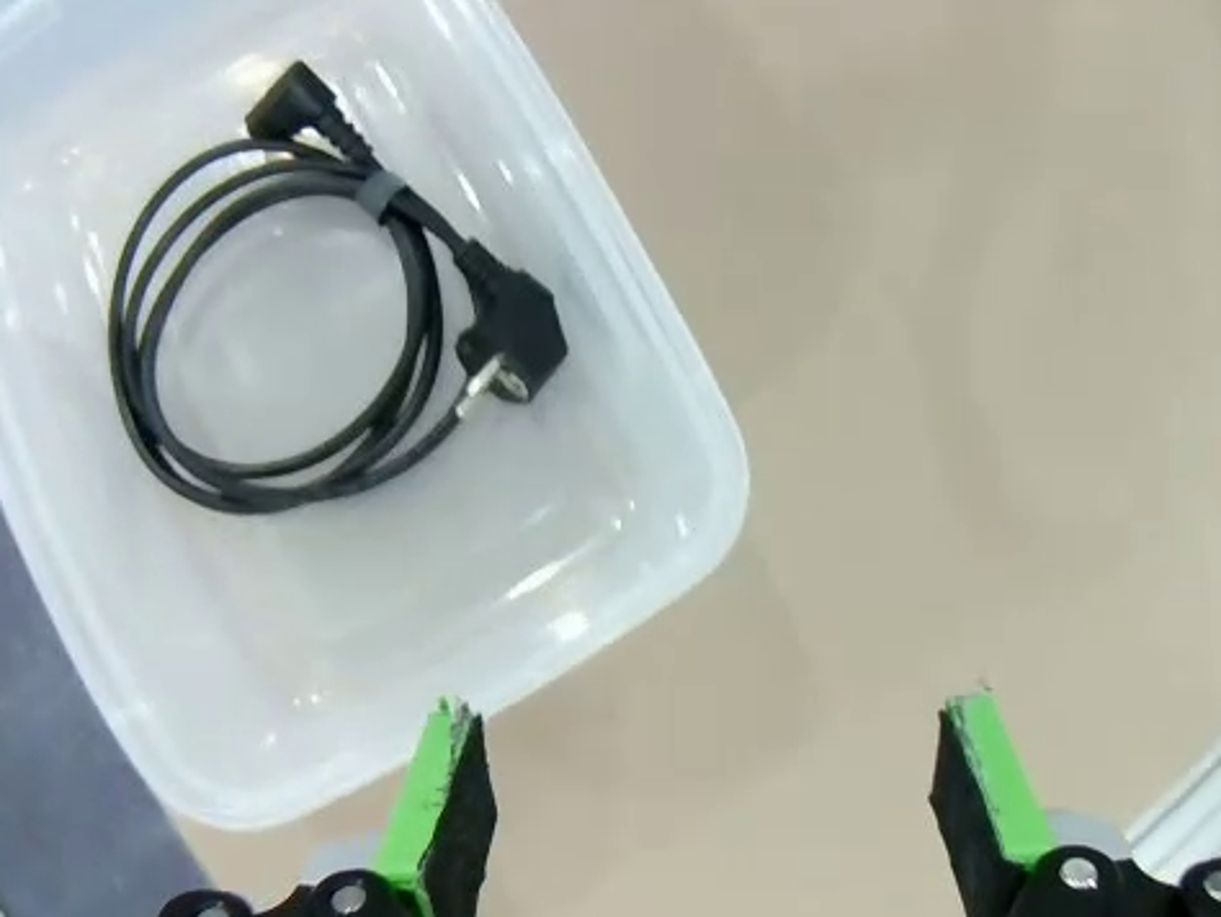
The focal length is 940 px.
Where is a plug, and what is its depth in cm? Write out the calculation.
Position in the image: (519, 325)
Edges: (464, 367), (532, 276)
Span in the image = sqrt((532 - 464)^2 + (367 - 276)^2) = 114 px
Actual span ≈ 4.2 cm
Depth = focal length * actual span / span in the image = 940 * 4.2 / 114 = 34.6 cm
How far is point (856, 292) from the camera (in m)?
0.404
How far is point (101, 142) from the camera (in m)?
0.334
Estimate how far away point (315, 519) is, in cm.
35.0
